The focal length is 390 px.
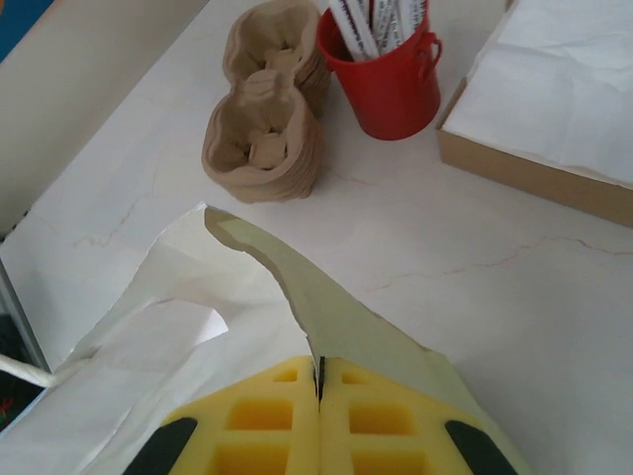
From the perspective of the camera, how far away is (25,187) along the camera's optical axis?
2.252 feet

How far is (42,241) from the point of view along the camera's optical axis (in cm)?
59.3

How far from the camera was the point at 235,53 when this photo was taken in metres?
0.412

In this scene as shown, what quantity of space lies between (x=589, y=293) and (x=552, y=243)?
0.046 m

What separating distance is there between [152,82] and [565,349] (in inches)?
25.96

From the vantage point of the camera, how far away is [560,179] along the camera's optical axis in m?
0.298

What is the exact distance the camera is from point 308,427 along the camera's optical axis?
0.061 meters

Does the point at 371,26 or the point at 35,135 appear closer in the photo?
the point at 371,26

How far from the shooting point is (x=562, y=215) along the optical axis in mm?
322

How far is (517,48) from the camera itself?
34.1 centimetres

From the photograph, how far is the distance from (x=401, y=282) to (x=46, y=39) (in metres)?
0.651

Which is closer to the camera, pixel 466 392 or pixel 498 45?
pixel 466 392

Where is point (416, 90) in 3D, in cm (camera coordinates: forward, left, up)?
(35.3, -9.3, 13.4)

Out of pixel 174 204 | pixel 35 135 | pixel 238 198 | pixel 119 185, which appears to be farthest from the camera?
pixel 35 135

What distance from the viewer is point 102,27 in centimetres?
64.0

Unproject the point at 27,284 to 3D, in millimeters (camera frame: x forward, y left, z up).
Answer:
(570, 426, -69)

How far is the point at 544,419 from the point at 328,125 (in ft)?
1.144
